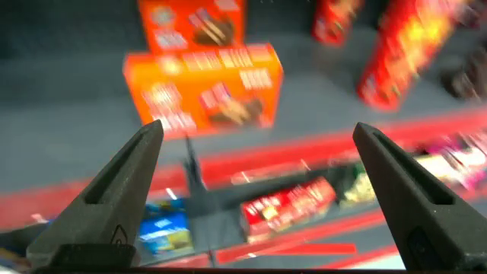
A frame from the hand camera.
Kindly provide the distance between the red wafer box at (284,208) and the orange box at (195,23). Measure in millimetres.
470 millimetres
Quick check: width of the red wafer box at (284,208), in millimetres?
It measures about 97 millimetres.
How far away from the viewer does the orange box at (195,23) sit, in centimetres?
I'd say 46.3 centimetres.
